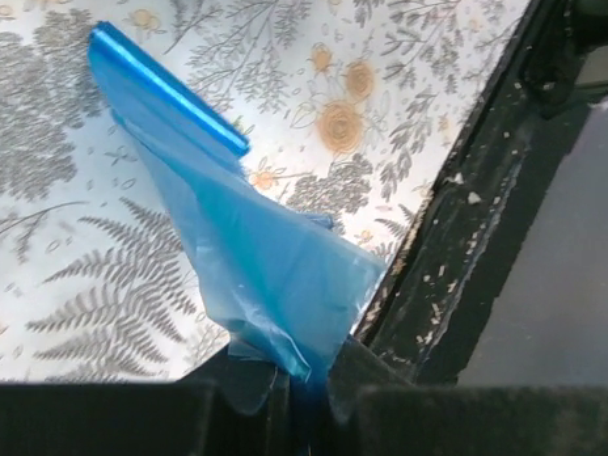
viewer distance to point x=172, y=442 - 0.03m.
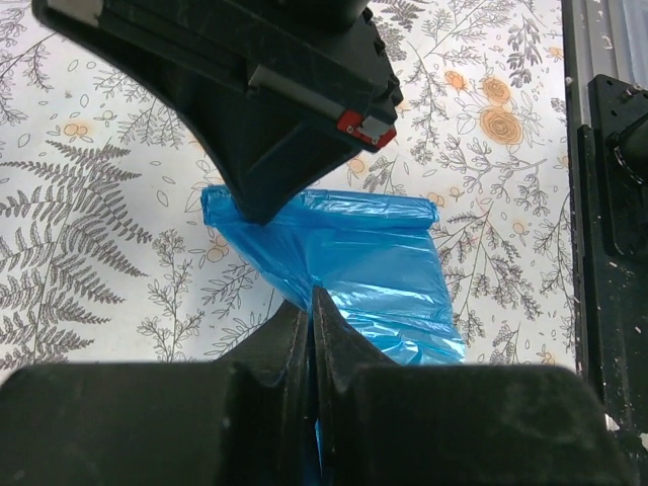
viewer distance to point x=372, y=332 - 0.17m.
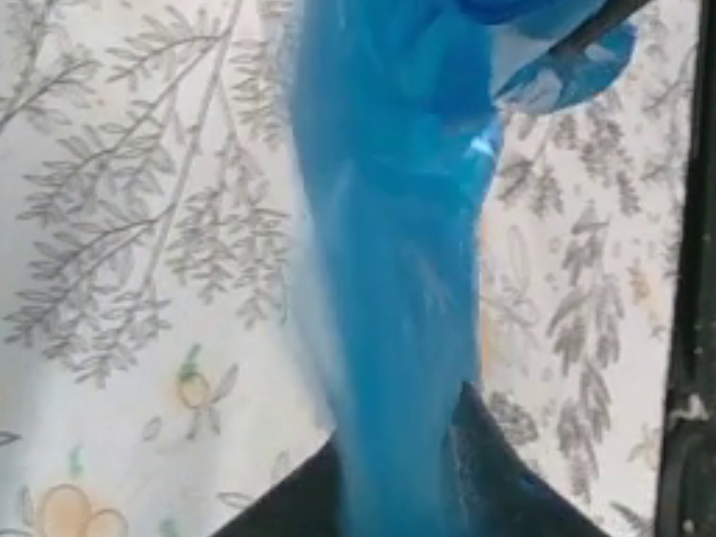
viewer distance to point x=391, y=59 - 0.10m.
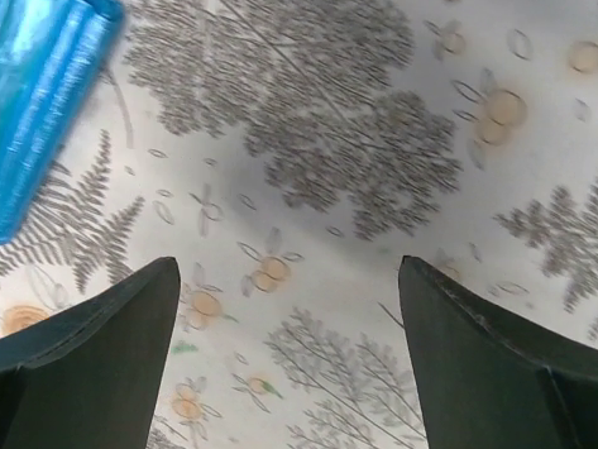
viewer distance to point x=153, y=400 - 0.13m.
